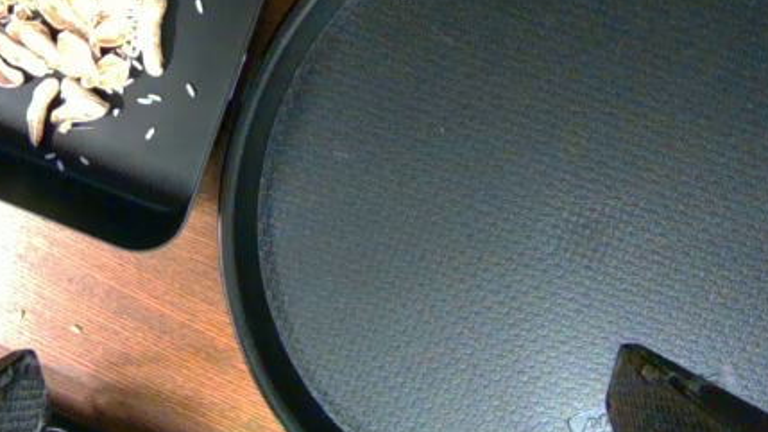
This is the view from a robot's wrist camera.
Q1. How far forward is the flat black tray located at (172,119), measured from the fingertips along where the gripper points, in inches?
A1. ~8.1 inches

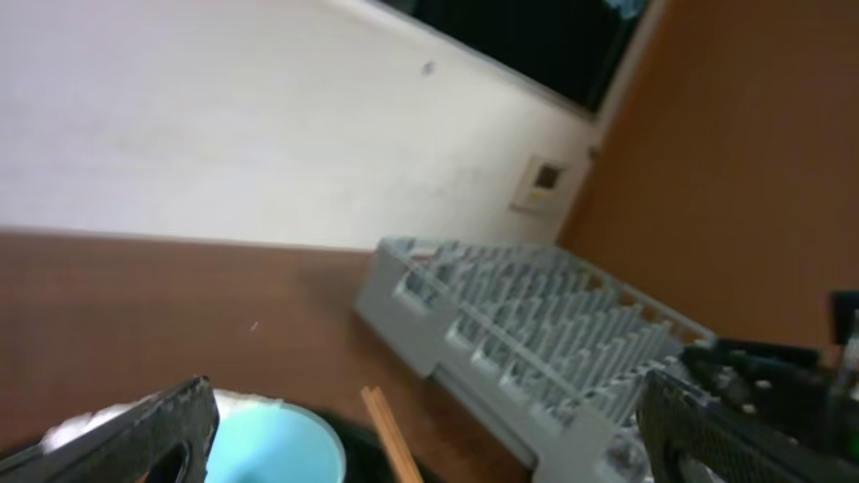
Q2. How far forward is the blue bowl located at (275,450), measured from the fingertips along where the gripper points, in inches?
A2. ~4.6 inches

